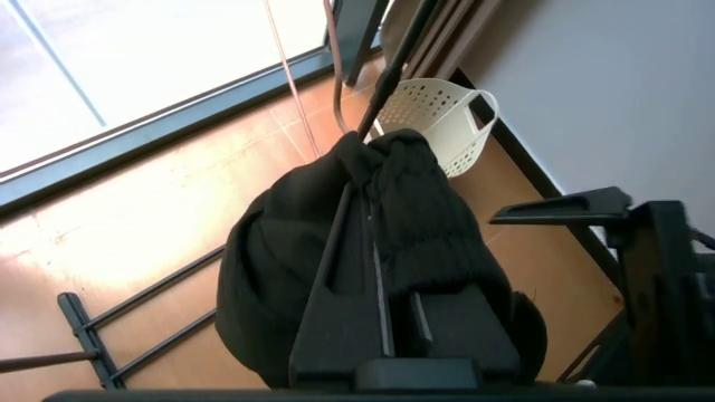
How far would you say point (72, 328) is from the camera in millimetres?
1071

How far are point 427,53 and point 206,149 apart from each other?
936 mm

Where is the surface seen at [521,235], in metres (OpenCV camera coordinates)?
(0.702, 0.135, 1.528)

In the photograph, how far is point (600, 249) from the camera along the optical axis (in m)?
1.504

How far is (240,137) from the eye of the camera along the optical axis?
55.49 inches

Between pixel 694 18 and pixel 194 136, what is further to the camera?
pixel 194 136

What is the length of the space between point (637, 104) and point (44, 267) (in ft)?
6.229

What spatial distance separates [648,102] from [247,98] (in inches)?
52.80

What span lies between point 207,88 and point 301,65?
392 mm

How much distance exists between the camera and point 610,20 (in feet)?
3.431

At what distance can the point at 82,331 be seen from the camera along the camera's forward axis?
1070 mm

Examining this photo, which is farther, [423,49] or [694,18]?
[423,49]

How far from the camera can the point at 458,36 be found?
1.349 metres

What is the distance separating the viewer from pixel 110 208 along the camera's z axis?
4.013ft

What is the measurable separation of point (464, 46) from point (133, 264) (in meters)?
1.376

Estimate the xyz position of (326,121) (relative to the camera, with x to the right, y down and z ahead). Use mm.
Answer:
(-110, -339, 1522)

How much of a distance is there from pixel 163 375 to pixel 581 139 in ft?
5.299

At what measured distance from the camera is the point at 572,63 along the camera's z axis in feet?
3.961

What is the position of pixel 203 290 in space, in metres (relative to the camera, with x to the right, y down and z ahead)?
(-0.487, 0.287, 1.193)

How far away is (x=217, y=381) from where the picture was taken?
1.110 meters
